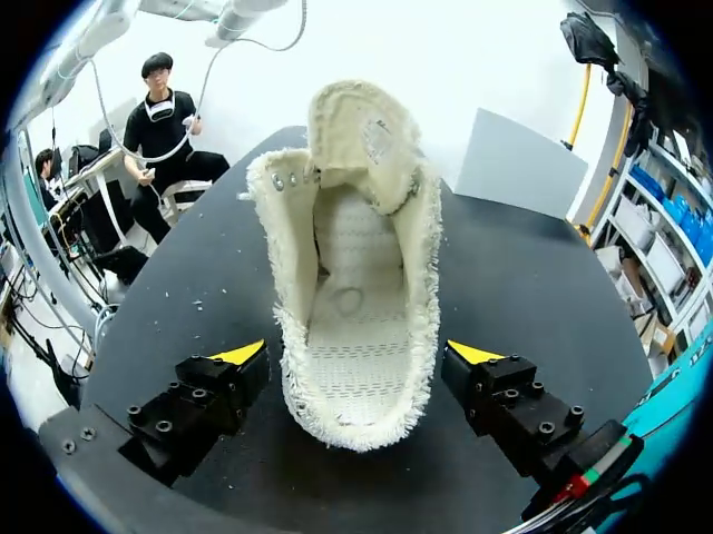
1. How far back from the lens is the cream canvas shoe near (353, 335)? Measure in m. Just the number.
0.141
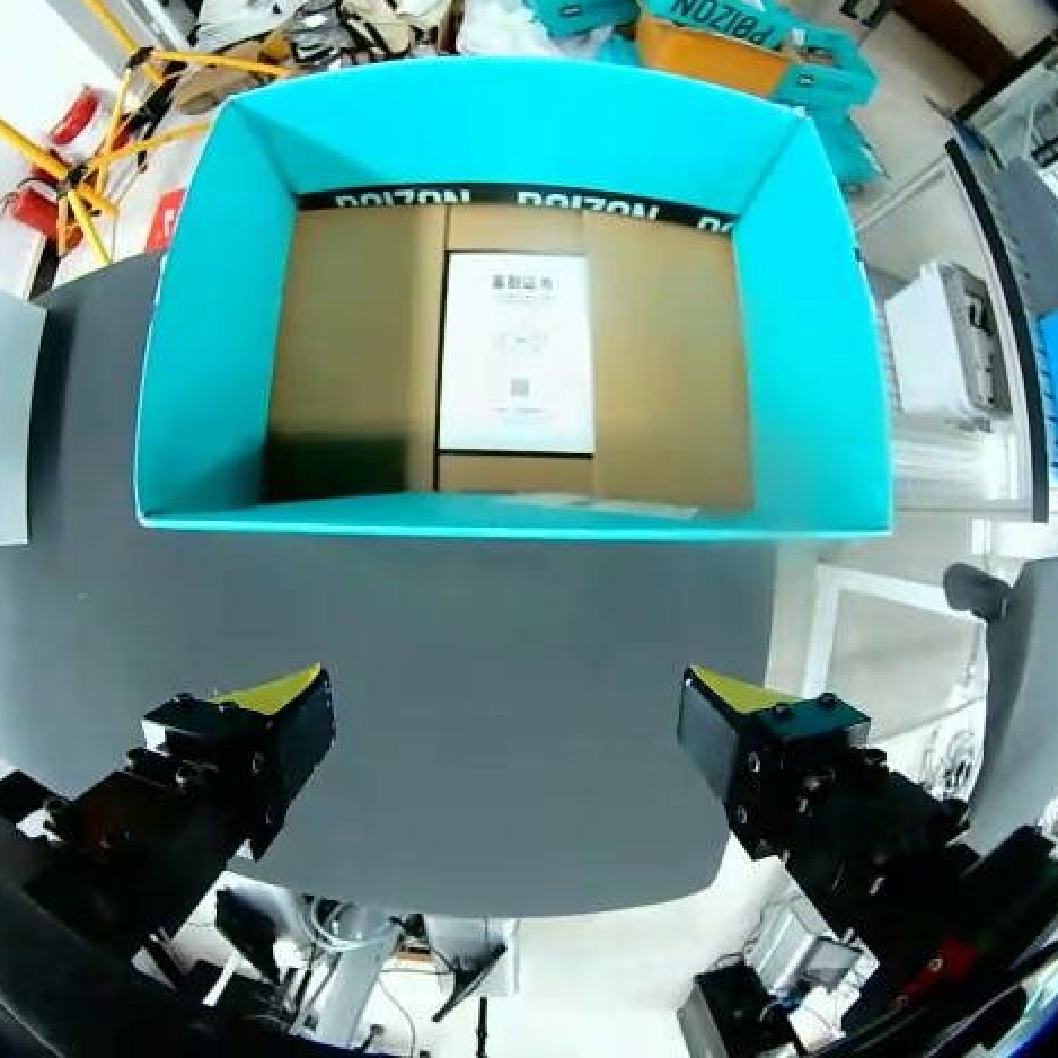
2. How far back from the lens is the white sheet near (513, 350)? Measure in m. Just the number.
0.347
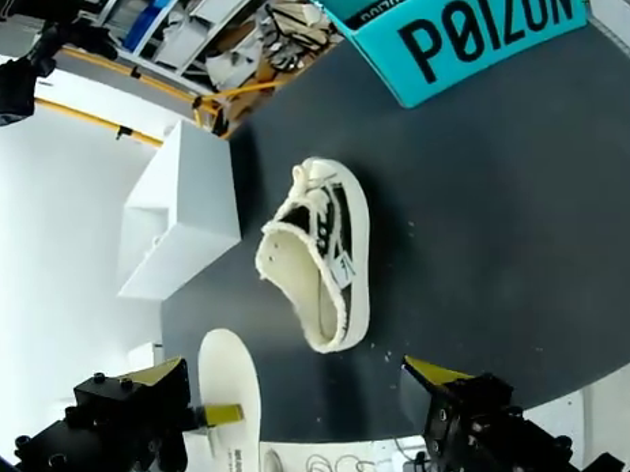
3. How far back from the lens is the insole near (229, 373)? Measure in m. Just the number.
0.315
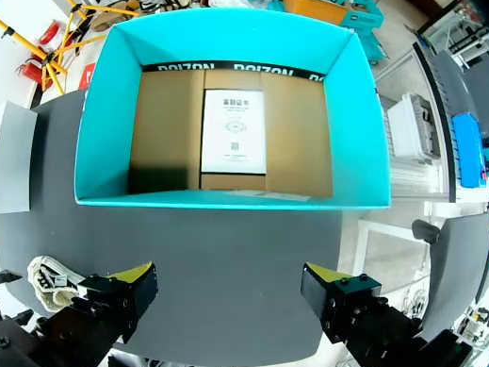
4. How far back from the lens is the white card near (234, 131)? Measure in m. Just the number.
0.347
